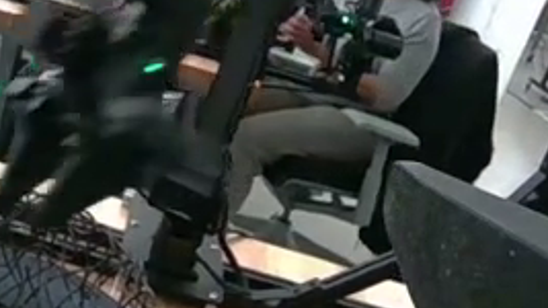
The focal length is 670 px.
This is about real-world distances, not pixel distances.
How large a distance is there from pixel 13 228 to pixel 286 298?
1.067ft

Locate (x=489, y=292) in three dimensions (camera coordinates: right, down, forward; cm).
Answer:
(2.5, 1.6, 9.0)

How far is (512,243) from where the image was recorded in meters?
0.085

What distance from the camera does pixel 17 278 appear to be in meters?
0.678

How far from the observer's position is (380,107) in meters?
1.984

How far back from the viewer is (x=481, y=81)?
2056 millimetres

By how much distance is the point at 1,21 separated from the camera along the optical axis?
65.71 inches

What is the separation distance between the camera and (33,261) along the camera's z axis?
27.83 inches

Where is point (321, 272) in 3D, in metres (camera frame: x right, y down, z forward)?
(0.055, 0.149, 0.905)

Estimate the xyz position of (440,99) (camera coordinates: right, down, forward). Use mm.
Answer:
(465, -163, 2042)

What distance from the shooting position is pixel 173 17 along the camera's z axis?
1.426ft

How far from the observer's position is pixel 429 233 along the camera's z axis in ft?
0.331

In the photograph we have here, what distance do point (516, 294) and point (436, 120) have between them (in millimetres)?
2018

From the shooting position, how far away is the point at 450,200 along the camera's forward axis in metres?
0.097
